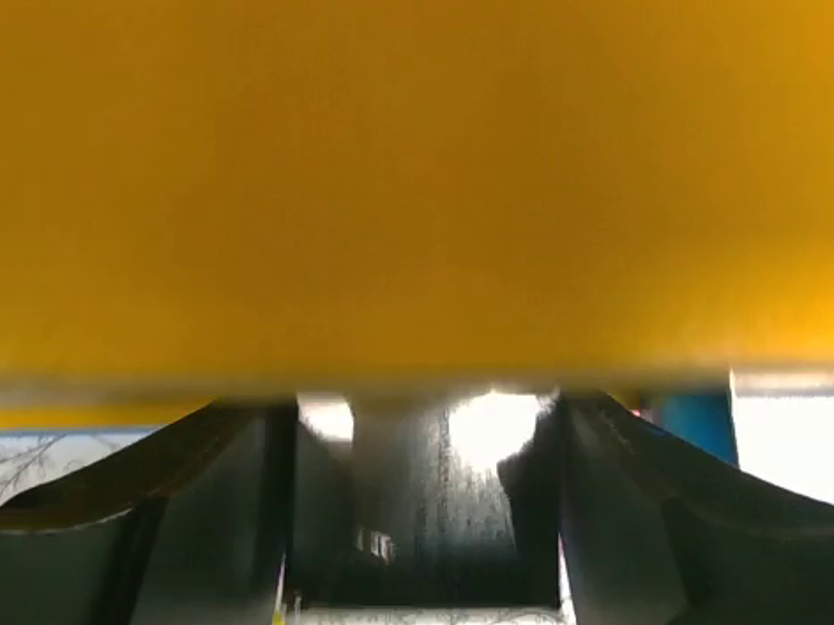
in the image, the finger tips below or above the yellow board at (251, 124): Below.
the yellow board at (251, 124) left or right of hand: Left.
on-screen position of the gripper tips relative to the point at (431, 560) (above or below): Above.
